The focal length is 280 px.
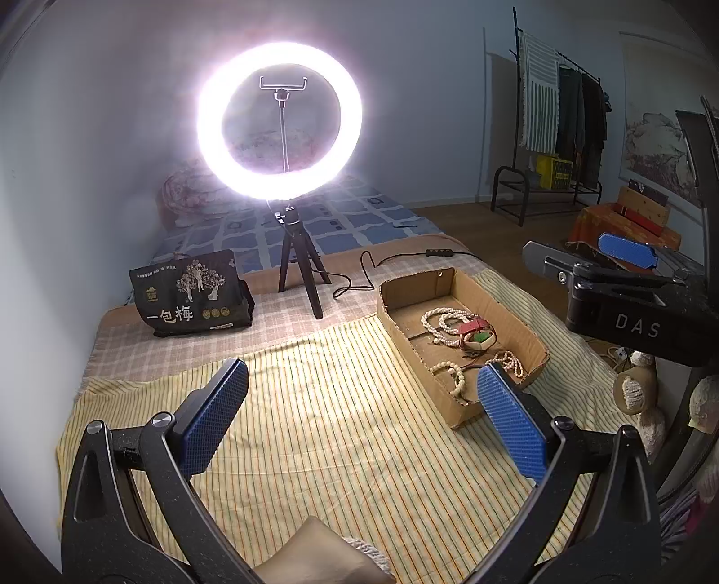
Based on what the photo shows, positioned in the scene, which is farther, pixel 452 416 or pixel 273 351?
pixel 273 351

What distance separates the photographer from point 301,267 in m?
0.49

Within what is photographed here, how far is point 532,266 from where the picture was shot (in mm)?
138

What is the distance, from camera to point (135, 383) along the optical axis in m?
0.34

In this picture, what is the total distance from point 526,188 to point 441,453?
1866 millimetres

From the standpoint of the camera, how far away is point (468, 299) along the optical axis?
482 mm

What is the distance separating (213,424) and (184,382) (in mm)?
385

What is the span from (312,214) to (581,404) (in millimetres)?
999

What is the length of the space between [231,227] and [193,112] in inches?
31.66

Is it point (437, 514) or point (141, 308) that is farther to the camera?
point (141, 308)

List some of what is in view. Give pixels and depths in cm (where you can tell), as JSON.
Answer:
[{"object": "black tripod", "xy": [301, 251], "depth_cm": 48.3}, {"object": "small pearl strand", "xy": [510, 362]}, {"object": "cream bead bracelet", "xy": [454, 371]}, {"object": "black printed bag", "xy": [189, 292], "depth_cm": 43.0}, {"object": "striped yellow cloth", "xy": [342, 404], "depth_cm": 34.5}, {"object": "red-strapped watch", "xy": [477, 330]}]

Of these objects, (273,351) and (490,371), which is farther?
(273,351)

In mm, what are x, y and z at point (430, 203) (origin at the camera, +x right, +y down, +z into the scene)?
(548, -621, 2044)

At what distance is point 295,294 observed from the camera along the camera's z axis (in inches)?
22.27

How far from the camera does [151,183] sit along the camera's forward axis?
0.86 m

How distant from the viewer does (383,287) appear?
0.47 metres

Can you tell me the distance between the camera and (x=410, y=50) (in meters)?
1.35

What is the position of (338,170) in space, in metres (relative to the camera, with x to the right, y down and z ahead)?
(-0.037, -0.188, 0.438)
